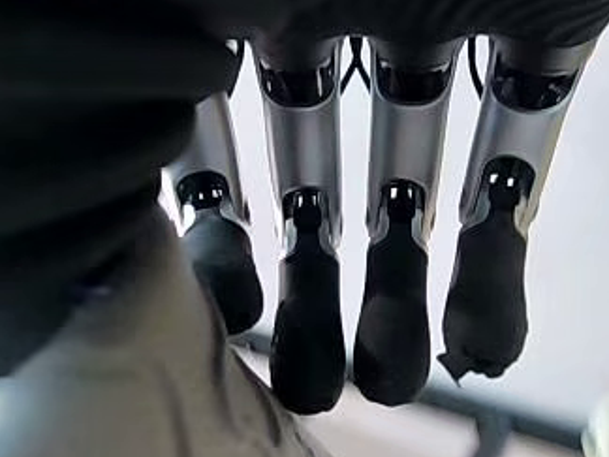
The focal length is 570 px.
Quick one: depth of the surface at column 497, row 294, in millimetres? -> 116 millimetres
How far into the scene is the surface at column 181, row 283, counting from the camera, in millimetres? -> 71 millimetres
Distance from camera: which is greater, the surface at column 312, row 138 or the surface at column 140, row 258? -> the surface at column 312, row 138
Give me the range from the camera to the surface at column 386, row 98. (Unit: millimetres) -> 113 millimetres
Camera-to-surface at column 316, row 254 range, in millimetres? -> 124 millimetres
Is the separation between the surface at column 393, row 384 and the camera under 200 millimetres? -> yes
